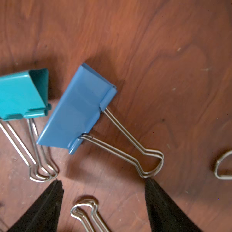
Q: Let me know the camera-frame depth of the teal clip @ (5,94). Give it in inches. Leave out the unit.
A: 2.8
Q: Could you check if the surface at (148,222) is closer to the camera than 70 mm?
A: Nope.
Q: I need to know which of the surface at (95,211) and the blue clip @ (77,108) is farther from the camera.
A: surface at (95,211)
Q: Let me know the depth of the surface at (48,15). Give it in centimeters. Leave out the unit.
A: 7.2
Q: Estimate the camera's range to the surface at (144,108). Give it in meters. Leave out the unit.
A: 0.085
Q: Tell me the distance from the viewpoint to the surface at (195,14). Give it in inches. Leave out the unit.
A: 2.8
